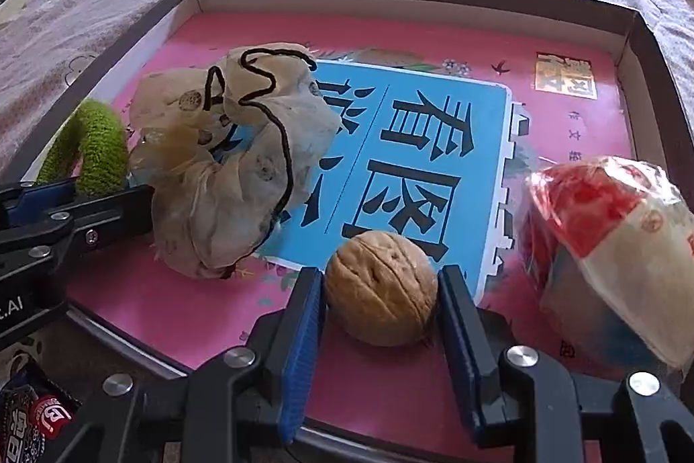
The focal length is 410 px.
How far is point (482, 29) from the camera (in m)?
0.22
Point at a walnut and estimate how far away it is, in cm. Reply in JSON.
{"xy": [382, 287], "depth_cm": 10.8}
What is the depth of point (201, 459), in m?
0.05
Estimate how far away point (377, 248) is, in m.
0.12
